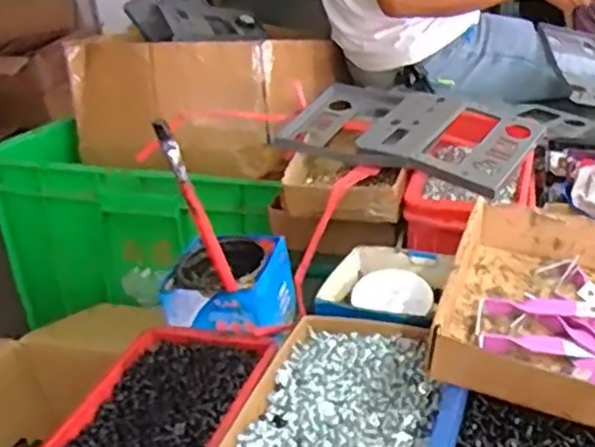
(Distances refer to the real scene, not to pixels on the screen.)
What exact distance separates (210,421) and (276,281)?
0.168 meters

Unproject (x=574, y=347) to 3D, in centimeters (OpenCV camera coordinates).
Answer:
(22.6, 10.1, 55.3)

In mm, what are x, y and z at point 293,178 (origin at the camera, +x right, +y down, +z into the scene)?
(0, -55, 862)

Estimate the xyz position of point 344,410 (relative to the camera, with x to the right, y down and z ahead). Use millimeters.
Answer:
(43, 158, 618)

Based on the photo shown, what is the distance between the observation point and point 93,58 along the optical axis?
1.195m

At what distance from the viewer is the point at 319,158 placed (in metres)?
0.908

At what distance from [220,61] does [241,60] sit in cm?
3.2

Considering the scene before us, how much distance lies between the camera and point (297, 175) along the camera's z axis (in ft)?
2.862

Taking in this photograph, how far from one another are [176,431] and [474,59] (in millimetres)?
846

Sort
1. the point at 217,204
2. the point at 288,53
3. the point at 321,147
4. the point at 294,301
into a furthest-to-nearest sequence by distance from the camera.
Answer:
the point at 288,53 > the point at 217,204 > the point at 321,147 > the point at 294,301

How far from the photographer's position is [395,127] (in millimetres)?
859

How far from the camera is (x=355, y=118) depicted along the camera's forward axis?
933mm

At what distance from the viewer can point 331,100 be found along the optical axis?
3.218 feet

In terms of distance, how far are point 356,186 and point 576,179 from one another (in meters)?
0.270

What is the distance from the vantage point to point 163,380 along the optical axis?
0.660 metres

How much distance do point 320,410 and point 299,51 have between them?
2.499 feet

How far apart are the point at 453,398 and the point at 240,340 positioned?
22.4 cm

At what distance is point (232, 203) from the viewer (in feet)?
3.574

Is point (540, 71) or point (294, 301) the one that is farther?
point (540, 71)

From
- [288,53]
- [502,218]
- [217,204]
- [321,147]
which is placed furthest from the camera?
[288,53]

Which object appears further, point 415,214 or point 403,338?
point 415,214

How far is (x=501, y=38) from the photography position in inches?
47.15

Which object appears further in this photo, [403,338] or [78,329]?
[78,329]
